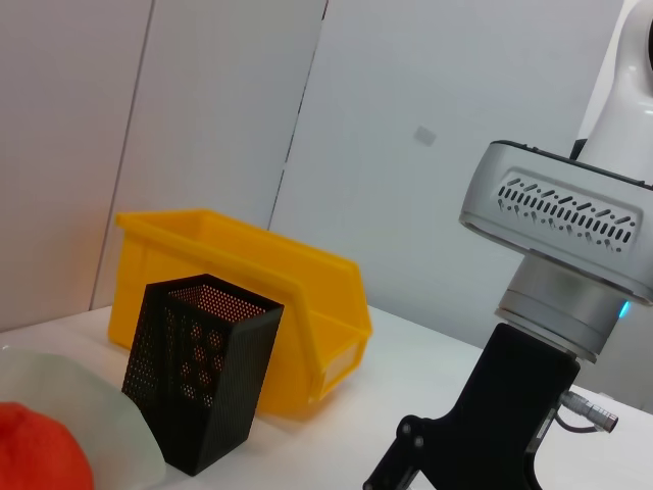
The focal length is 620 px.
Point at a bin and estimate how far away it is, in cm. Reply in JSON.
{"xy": [307, 307], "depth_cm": 48.8}
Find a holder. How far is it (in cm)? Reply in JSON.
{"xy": [199, 373], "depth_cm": 40.0}
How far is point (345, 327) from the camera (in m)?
0.607
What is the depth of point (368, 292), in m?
0.986
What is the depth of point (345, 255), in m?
0.989
